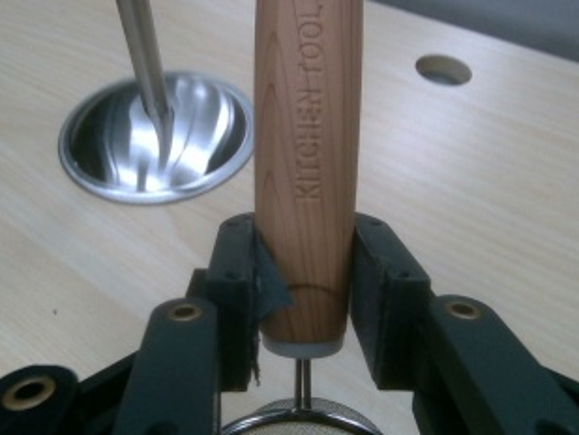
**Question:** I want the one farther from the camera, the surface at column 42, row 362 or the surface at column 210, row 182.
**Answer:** the surface at column 210, row 182

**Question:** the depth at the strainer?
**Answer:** 8.9 centimeters

